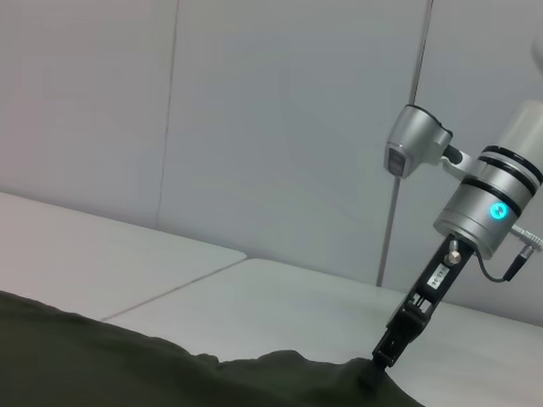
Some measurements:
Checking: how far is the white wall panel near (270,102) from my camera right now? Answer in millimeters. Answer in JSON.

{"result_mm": 888}

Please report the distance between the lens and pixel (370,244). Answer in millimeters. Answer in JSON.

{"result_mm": 855}

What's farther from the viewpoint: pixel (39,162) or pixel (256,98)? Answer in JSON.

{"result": "pixel (39,162)"}

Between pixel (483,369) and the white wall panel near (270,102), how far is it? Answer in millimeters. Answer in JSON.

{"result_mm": 453}

